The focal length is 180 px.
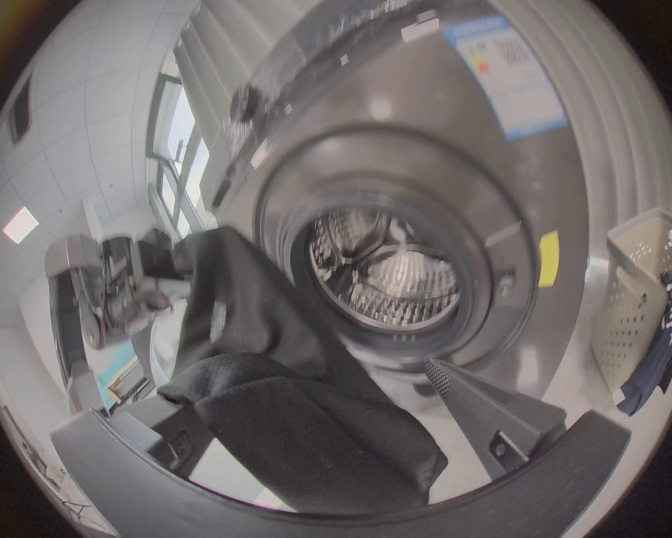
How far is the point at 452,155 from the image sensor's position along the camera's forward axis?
0.13 metres

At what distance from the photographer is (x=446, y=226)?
0.549 ft

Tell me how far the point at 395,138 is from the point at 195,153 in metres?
2.40

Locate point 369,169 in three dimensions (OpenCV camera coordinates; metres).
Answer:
(0.036, -0.107, 0.181)

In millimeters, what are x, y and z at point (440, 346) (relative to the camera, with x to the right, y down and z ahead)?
(166, 124, 253)

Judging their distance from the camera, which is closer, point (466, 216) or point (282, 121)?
point (466, 216)

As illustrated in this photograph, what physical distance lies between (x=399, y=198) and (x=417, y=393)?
424mm

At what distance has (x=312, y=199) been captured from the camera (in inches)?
9.28

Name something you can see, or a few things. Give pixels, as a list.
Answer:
- basket (633, 294)

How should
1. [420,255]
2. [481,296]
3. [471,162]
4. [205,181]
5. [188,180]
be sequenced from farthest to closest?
[188,180]
[420,255]
[205,181]
[481,296]
[471,162]

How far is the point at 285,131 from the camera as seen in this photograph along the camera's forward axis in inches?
7.37

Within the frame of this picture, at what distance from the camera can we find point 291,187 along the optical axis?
24.6cm

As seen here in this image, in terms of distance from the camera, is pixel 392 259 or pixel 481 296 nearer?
pixel 481 296

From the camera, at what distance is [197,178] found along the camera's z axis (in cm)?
171.9

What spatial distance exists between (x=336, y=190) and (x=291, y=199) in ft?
0.27

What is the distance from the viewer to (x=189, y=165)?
5.358ft

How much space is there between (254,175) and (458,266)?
0.31 metres

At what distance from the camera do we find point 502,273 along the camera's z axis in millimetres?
155
